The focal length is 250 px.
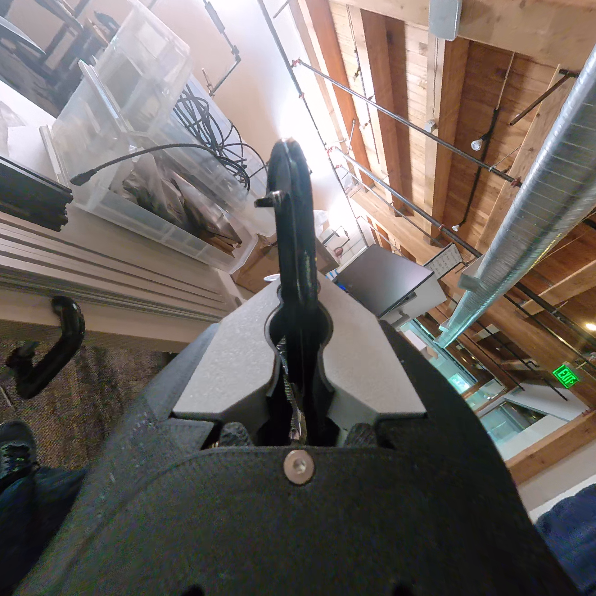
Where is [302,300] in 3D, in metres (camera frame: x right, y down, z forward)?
(0.002, 0.001, 0.104)

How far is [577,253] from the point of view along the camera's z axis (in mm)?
3215

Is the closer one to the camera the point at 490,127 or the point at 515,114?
the point at 515,114

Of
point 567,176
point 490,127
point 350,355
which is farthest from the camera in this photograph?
point 490,127

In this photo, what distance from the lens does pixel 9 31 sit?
919 mm

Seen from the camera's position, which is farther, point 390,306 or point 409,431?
point 390,306

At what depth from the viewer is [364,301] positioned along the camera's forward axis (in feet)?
5.26

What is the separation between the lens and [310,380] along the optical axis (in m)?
0.11

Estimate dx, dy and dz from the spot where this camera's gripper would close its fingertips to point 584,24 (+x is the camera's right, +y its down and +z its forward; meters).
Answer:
(1.482, -1.399, 1.142)

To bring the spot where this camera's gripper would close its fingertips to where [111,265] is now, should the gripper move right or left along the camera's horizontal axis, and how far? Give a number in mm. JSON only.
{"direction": "left", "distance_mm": 299}

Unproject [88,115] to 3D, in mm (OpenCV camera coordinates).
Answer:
(-422, -369, 505)

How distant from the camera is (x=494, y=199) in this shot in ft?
12.15

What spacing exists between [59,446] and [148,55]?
107.1 centimetres

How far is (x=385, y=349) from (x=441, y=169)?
4.85m

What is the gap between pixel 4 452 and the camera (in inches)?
23.46

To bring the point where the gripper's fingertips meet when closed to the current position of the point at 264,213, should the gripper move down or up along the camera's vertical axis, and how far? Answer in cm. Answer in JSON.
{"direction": "up", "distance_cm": 21.4}

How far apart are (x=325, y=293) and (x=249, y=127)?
5.42 metres

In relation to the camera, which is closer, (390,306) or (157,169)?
(157,169)

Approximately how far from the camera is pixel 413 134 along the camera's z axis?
4.14m

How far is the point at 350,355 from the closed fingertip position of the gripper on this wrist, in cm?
8.1

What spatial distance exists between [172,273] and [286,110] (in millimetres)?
5410

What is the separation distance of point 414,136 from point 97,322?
5185 millimetres

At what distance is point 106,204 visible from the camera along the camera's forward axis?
17.86 inches

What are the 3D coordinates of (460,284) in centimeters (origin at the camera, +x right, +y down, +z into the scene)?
(259.2, -22.0, 398.8)

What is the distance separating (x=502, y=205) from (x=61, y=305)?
14.069ft

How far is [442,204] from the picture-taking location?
4.78 metres

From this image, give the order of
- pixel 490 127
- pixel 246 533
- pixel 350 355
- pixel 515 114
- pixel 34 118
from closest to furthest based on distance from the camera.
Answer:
pixel 246 533 < pixel 350 355 < pixel 34 118 < pixel 515 114 < pixel 490 127
